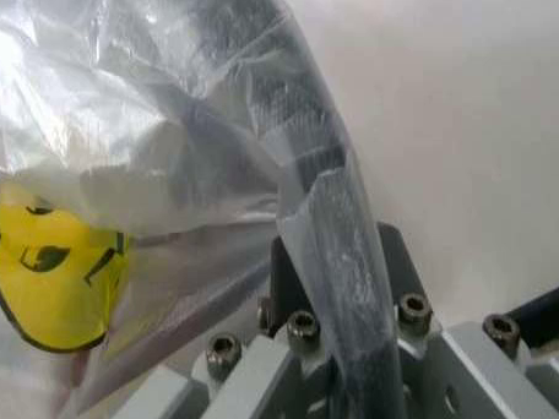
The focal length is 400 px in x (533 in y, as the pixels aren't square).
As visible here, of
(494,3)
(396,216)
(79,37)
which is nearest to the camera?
(79,37)

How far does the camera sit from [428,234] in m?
0.42

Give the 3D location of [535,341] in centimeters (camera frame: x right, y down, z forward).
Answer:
(29.1, 11.3, 44.9)

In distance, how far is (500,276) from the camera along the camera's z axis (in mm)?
431

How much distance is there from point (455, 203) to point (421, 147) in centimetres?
6.1

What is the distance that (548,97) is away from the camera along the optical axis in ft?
1.16

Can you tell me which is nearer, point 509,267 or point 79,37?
point 79,37

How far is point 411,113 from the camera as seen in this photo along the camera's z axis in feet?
1.24

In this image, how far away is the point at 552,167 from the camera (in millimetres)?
377

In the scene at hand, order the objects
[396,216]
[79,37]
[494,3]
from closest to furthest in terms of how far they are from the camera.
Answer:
[79,37] → [494,3] → [396,216]

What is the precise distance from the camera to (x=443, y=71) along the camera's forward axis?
36.0cm

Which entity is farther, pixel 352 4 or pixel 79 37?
pixel 352 4

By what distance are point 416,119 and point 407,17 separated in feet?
0.23

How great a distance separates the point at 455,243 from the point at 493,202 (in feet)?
0.16

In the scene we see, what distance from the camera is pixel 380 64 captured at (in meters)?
0.37

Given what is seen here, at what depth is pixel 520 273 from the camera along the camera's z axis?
426 millimetres

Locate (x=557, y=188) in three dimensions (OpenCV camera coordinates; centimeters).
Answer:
(27.0, -1.6, 38.4)

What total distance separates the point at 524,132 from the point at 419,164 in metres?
0.10

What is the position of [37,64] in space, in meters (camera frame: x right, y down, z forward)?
(-0.077, -0.034, 0.126)

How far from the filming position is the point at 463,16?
341 millimetres

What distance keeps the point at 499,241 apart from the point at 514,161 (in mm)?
70

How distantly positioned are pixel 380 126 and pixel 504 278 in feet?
0.63

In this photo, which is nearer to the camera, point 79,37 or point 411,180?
point 79,37
